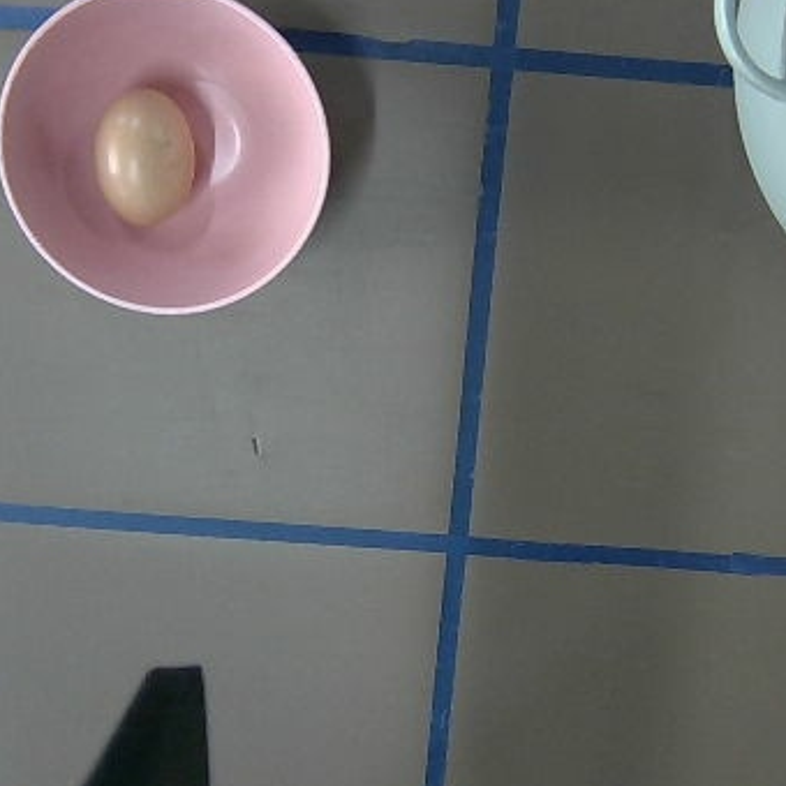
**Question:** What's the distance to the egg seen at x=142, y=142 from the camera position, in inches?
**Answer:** 17.8

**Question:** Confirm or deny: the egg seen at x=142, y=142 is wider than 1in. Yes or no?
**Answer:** Yes.

